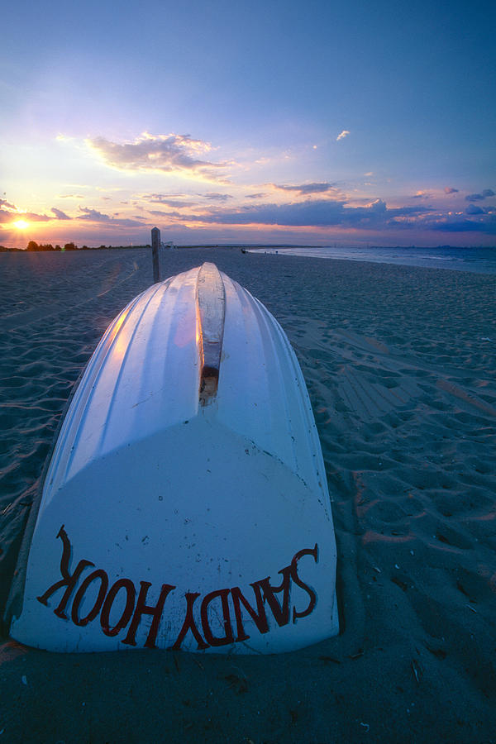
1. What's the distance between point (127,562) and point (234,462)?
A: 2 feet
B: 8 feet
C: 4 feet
A
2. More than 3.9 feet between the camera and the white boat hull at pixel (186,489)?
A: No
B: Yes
B
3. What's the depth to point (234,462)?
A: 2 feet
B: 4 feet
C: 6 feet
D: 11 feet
C
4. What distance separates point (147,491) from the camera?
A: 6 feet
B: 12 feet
A
